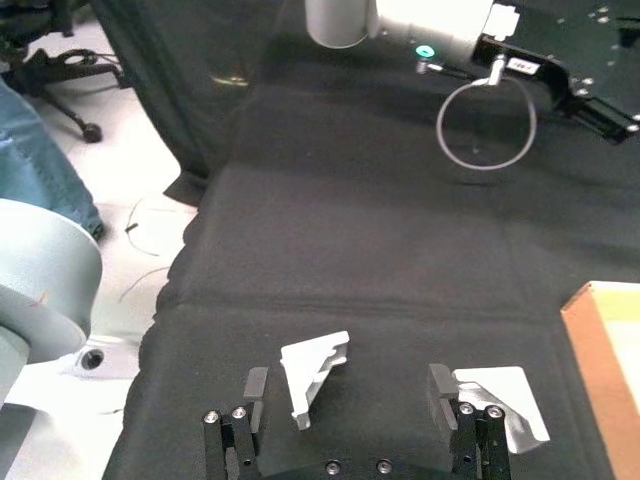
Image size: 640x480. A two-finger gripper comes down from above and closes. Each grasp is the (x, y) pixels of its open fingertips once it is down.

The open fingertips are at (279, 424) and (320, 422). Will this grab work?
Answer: Yes

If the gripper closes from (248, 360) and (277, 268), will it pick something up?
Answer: No

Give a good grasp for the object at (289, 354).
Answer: [[303, 329], [322, 457]]

